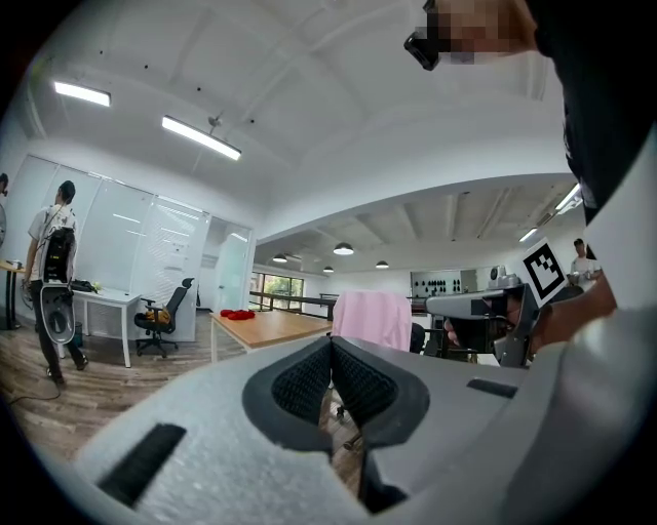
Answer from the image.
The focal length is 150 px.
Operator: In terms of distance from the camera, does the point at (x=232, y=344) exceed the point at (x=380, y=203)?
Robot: Yes.
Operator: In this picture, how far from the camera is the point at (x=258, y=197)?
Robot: 345 cm.
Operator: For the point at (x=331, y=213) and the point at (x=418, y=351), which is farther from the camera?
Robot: The point at (x=331, y=213).
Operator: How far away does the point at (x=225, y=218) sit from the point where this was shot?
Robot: 284 cm.
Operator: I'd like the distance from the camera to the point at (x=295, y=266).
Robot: 699 cm.
